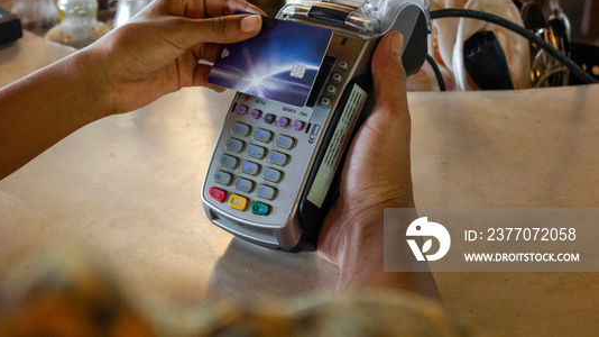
* **estimated depth of the credit card (mm):** 795
* **the card payment terminal depth (from camera) (mm):** 762
* **the black cable near (521, 32) z distance from camera (mm):** 897
* **camera depth of the spot at pixel (289, 41) (mm):** 800
* **camera range to the spot at pixel (358, 205) (mm):** 750
